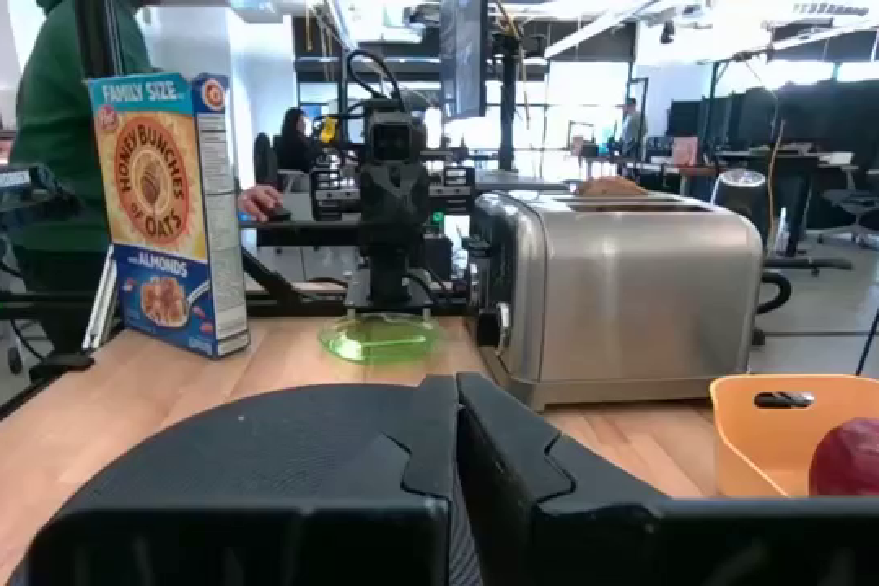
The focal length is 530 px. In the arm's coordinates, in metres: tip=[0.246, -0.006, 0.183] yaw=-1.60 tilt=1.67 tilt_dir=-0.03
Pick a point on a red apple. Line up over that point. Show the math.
Red apple: pixel (874, 453)
Where the gripper would land: below the picture
Error right in the picture ≈ 0.261 m
Error up in the picture ≈ 0.170 m
Picture right, in the arm's axes = (cos(yaw), sin(yaw)) = (cos(-1.60), sin(-1.60)) = (-0.029, -1.000)
Picture up, in the arm's axes = (-sin(yaw), cos(yaw)) = (1.000, -0.029)
Move = error right * picture right + error up * picture up = 0.261 * (-0.029, -1.000) + 0.170 * (1.000, -0.029) = (0.162, -0.266) m
New position = tip + move = (0.246, -0.006) + (0.162, -0.266) = (0.408, -0.272) m
Length of the move = sqrt(0.162^2 + (-0.266)^2) = 0.311 m
Already lined up (within 0.02 m)? 0.311 >= 0.02, so no
